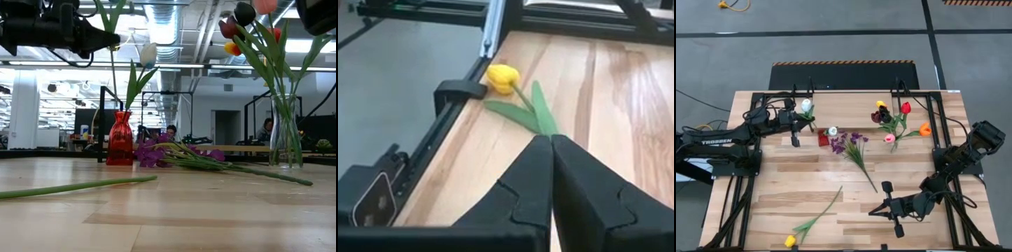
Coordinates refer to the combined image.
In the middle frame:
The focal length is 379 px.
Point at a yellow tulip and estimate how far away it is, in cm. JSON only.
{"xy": [503, 79], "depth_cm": 44.2}
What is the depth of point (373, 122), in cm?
175.3
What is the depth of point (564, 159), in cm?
8.8
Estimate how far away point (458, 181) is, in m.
0.331
